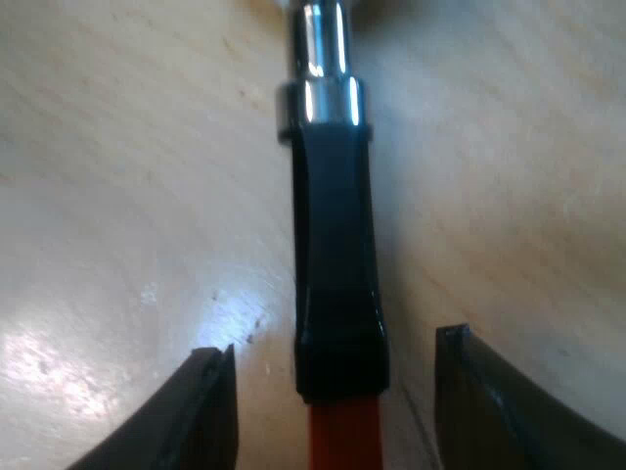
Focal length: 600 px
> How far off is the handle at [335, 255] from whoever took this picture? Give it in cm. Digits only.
16
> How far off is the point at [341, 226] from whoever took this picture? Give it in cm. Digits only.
16
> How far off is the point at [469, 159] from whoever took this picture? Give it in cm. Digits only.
19
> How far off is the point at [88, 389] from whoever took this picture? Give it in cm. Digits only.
18
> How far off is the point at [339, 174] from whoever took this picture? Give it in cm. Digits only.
15
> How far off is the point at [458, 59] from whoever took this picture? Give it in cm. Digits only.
19
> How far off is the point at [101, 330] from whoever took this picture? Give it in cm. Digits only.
18
